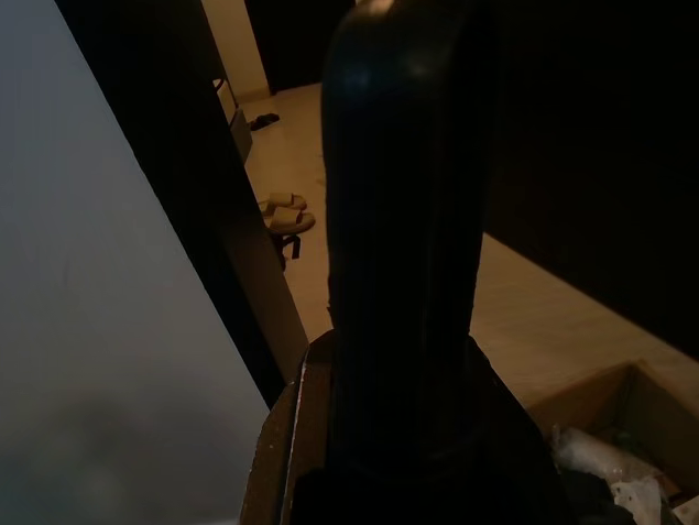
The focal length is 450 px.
Q: Let me know the depth of the point at (142, 134). Measure in cm. Digits only.
A: 35.5
Q: So is the point at (575, 390) further from the camera than 200 cm, would you say?
A: no
Q: Find the real distance, not the image one, between the point at (206, 376) and the point at (310, 382). Measure in cm. Digits only.
A: 51.2
Q: So is the point at (142, 245) further from the camera than 50 cm, would you say?
A: no
